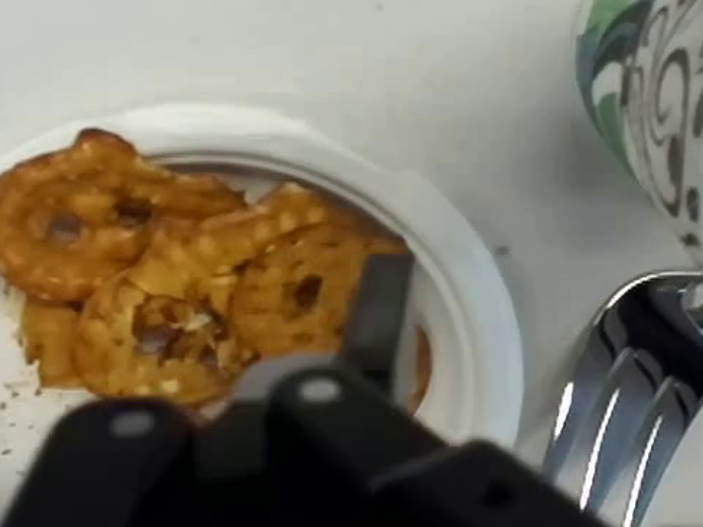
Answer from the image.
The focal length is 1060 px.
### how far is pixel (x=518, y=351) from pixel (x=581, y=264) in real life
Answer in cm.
approx 2.9 cm

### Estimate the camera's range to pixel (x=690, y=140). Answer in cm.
Roughly 16.4 cm from the viewpoint.

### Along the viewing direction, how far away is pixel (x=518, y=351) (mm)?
Approximately 276 mm.

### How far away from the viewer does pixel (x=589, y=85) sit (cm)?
24.1 cm or so.

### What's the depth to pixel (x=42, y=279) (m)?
Approximately 0.241 m.

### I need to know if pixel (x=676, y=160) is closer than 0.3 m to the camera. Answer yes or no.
Yes

